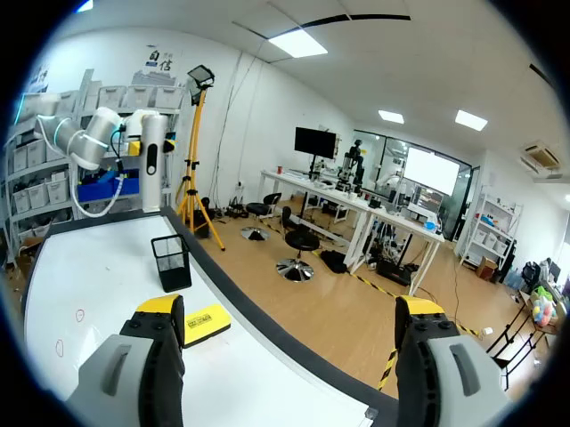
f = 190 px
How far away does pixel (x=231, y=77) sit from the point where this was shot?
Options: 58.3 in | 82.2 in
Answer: 82.2 in
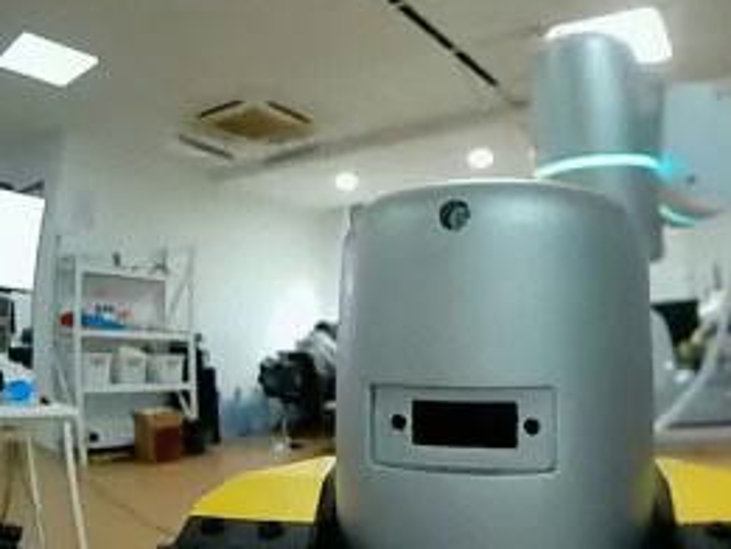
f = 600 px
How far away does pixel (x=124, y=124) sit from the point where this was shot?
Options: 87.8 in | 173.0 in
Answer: 173.0 in
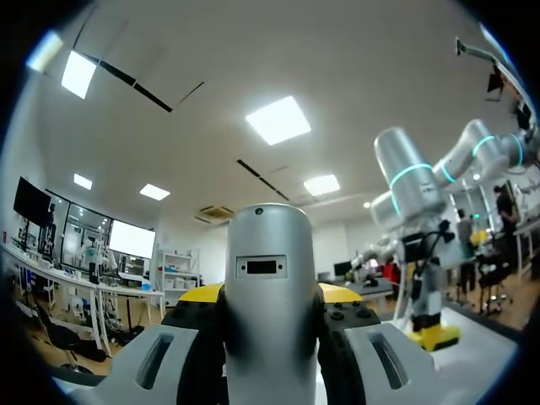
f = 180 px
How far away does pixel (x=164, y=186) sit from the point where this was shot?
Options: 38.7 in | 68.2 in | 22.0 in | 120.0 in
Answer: 120.0 in
